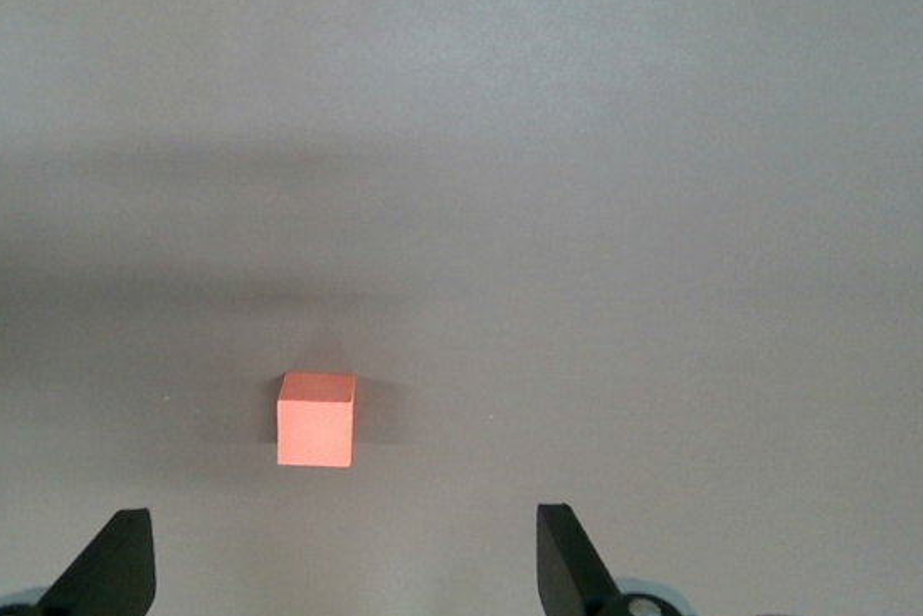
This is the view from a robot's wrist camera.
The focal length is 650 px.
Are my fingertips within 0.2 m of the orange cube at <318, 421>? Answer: nope
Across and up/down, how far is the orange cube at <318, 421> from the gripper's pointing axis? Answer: 0.044 m left / 0.100 m down
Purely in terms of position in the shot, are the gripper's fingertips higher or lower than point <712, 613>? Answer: higher
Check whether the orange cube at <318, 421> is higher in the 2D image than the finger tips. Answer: yep
